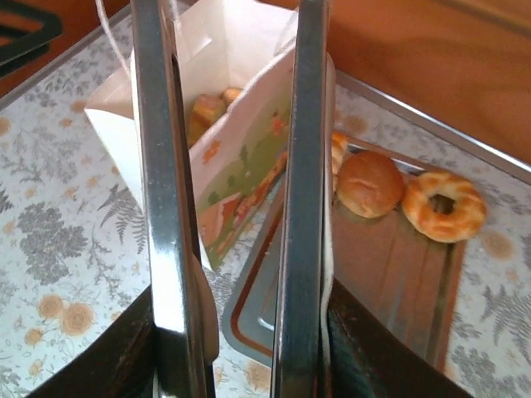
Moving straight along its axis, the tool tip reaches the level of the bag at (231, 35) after 39.9 cm.
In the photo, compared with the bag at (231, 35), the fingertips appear lower.
